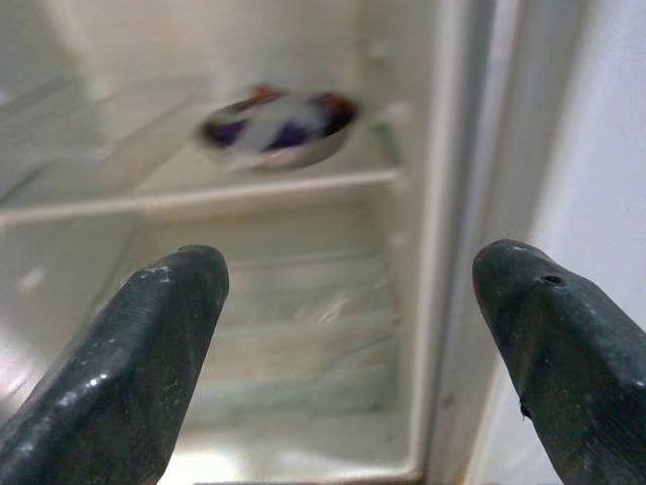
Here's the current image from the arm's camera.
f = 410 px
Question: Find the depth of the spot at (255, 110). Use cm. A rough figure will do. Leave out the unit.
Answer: 41

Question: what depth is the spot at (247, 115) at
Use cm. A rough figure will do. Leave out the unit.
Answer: 40

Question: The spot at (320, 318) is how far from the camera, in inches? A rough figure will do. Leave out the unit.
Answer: 19

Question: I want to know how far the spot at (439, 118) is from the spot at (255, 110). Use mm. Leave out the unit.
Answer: 226

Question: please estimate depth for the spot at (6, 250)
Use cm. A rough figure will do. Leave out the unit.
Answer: 40

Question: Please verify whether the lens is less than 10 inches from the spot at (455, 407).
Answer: No

